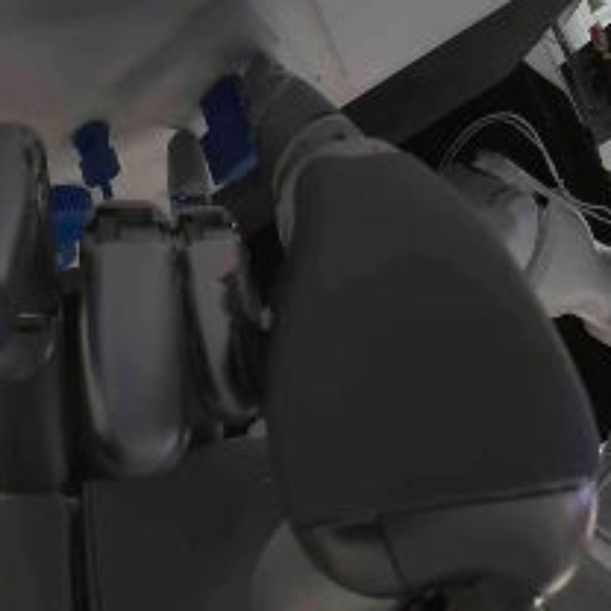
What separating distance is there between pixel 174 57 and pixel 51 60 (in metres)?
0.036

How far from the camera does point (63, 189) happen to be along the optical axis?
0.483 ft

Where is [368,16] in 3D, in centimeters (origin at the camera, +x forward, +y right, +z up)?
(13.4, 2.6, 8.7)

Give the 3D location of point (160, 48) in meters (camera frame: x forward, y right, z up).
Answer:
(0.101, -0.043, 0.059)

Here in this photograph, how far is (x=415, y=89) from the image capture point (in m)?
0.323

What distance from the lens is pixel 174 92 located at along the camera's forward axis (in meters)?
0.117

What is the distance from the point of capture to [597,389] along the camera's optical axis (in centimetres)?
124.2

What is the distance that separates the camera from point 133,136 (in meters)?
0.145

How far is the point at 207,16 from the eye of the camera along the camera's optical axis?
97 mm

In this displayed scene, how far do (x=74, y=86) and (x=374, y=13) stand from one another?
111 mm

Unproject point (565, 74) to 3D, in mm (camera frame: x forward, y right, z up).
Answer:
(1355, 1122, 718)

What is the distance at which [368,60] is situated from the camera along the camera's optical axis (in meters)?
0.183

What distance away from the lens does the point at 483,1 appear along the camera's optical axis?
179mm

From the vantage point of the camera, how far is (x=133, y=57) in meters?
0.099

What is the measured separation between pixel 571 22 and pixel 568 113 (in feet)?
1.196

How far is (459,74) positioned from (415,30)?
0.741ft
